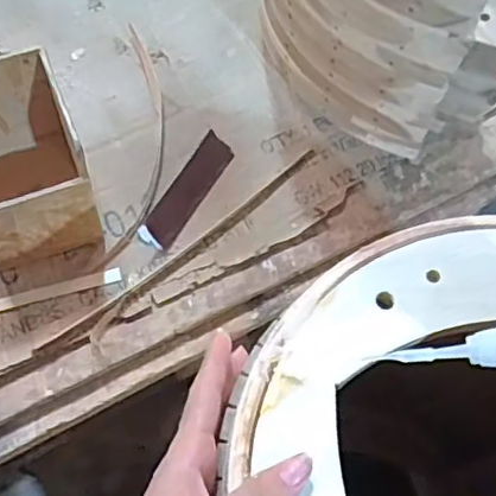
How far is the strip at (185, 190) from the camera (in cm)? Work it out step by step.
Edges: (223, 140), (148, 246)
Physical span ≈ 12.5 cm
Span in the image = √((223 − 148)² + (246 − 140)²) = 130 px
Focal length ≈ 670 px
Distance = focal length × physical span ÷ span in the image = 670 × 12.5 ÷ 130 = 64.4 cm
